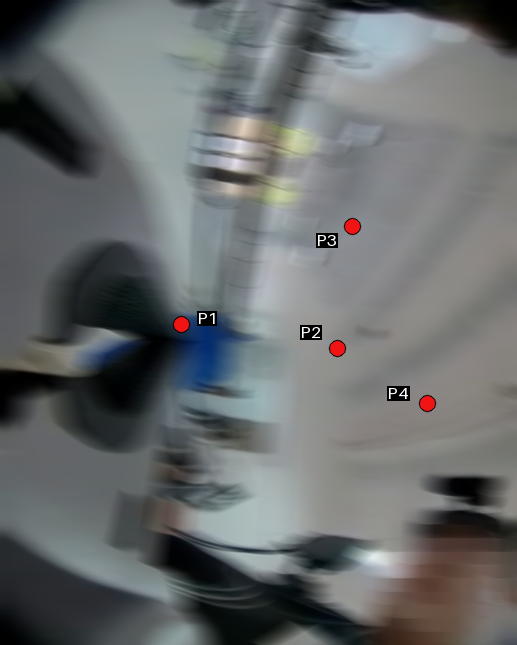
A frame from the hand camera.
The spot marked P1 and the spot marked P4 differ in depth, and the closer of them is the spot marked P1.
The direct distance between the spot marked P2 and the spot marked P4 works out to 8.2ft.
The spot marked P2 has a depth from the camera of 13.2ft.
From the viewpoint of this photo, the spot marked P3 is 14.0ft away.
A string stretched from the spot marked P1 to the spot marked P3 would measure 18.7ft.
